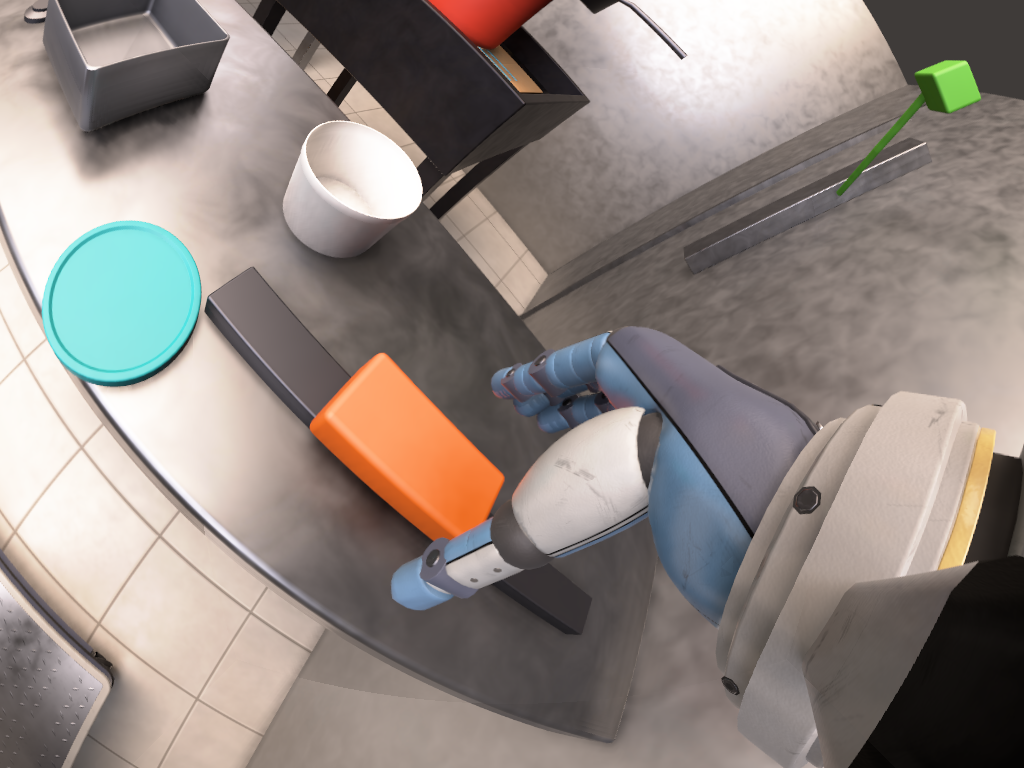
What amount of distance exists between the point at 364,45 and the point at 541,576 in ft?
3.241

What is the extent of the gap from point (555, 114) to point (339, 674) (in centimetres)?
151.5

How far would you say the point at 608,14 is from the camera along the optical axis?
1349 millimetres

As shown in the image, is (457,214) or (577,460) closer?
(577,460)

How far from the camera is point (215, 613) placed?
2.309 ft

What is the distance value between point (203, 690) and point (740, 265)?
5.758ft

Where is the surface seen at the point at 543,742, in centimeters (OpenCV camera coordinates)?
(3.8, 43.8, 36.1)

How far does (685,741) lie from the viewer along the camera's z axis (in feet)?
0.889

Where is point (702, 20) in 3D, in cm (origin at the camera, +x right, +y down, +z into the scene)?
(89.2, -170.2, 121.3)

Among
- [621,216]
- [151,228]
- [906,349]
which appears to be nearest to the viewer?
[151,228]

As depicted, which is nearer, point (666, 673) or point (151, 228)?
point (151, 228)

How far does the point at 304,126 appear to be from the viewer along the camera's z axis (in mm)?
297

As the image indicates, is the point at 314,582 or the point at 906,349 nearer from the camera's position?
the point at 314,582

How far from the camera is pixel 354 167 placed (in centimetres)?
30.1

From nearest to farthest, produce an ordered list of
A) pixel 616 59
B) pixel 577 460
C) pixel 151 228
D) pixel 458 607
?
pixel 577 460 → pixel 151 228 → pixel 458 607 → pixel 616 59

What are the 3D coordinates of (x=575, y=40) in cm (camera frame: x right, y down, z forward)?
(31.4, -169.7, 149.3)

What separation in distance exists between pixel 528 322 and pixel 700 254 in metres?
0.958

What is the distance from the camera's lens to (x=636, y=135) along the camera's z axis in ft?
5.669

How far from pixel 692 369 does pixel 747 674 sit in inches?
2.44

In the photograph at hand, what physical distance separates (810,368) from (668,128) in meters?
1.695

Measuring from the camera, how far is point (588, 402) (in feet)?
0.567

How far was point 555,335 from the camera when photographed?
1.475 meters

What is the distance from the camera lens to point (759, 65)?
1251 millimetres
